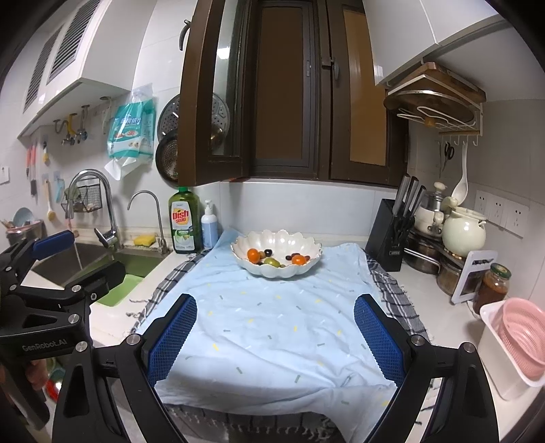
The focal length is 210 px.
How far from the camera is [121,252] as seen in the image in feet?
2.419

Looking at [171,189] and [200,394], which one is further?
[171,189]

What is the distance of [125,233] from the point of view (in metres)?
0.821

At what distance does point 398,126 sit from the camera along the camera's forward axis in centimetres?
69.2

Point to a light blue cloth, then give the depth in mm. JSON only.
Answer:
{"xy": [273, 324], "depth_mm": 416}

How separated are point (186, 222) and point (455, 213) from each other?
85.7 cm

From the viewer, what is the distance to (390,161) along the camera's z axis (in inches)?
29.48

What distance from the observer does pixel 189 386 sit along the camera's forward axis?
0.820ft

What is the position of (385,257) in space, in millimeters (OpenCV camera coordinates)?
(363, 75, 622)

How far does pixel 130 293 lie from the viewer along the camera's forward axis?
461 millimetres

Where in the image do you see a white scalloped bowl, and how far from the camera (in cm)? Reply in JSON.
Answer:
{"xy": [276, 271], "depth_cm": 54.0}

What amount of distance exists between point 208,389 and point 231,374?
0.048 m

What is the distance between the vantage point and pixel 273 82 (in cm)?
73.6

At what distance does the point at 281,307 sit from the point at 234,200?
0.452 m

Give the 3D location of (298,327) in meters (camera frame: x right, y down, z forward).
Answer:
(0.047, 0.193, 0.404)

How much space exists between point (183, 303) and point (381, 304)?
50.4cm

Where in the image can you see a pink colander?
(521, 341)

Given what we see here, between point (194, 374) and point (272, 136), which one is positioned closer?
point (194, 374)

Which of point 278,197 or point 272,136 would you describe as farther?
point 272,136

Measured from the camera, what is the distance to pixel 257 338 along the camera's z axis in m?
0.375
